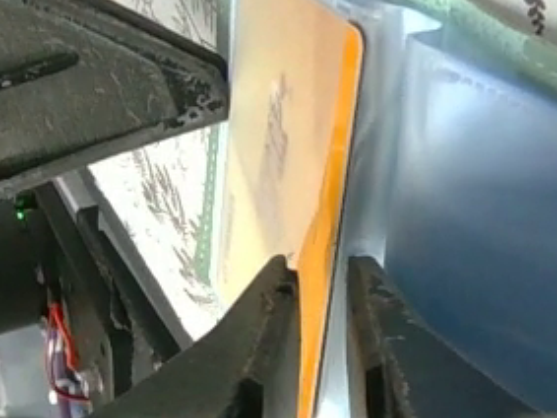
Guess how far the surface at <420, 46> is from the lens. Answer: Close to 13.0 cm.
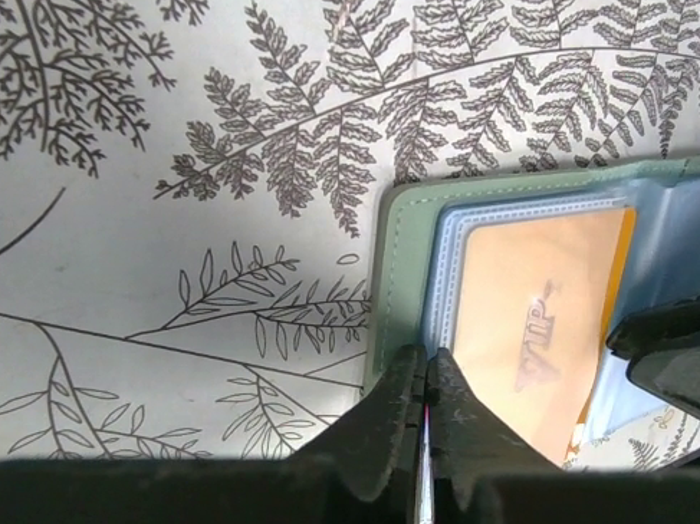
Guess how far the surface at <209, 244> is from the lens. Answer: Close to 11.3 cm.
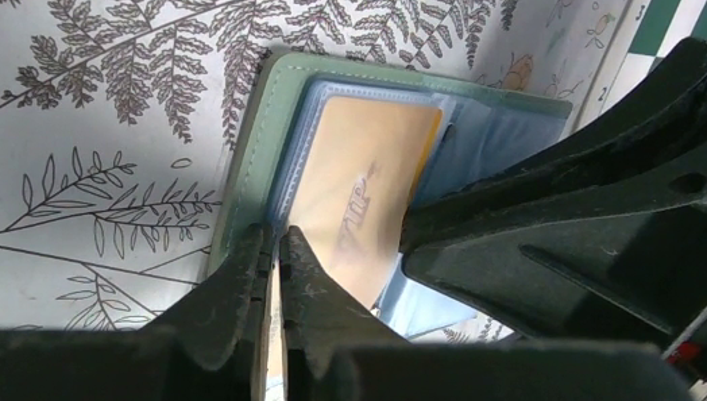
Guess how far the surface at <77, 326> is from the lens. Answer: Close to 13.0 cm.
